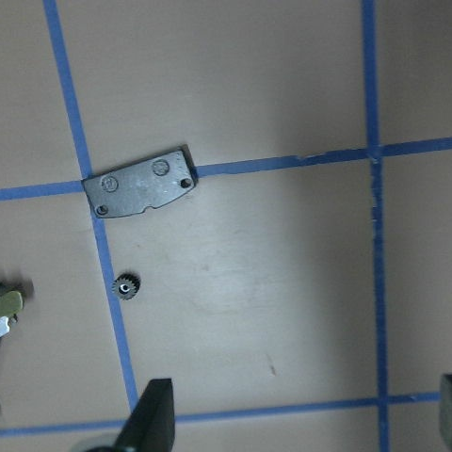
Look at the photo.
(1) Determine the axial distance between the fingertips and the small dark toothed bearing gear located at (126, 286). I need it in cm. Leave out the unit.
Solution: 22.8
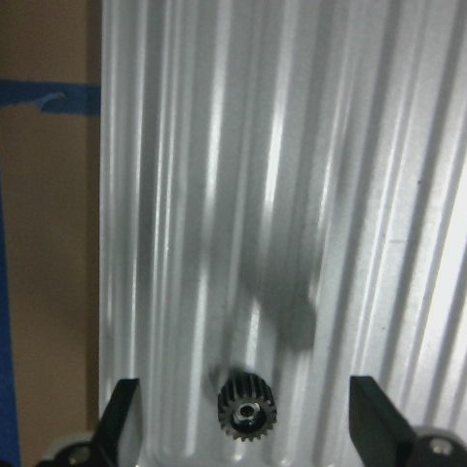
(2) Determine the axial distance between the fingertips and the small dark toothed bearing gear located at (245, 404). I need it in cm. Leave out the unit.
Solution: 0.9
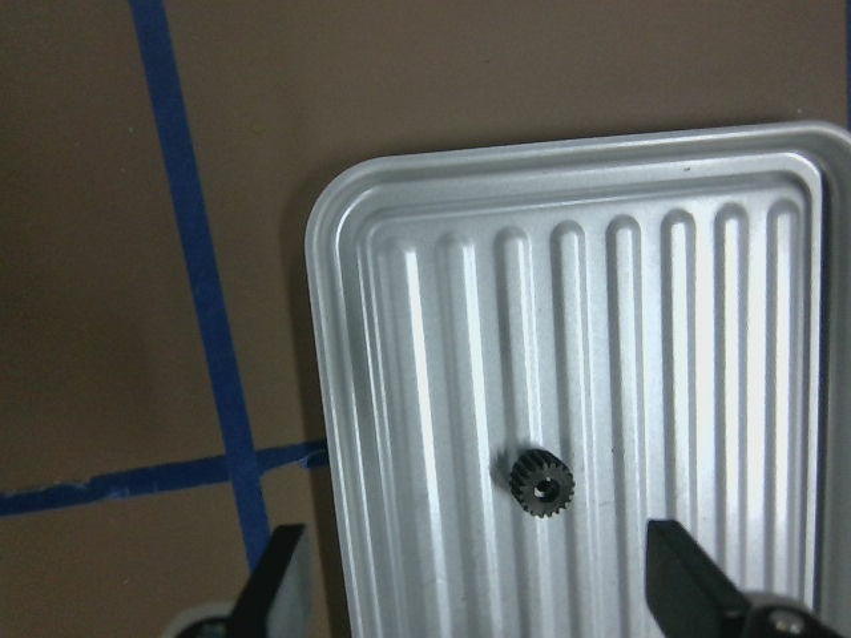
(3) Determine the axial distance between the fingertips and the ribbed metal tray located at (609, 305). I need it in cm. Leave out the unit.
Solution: 7.1
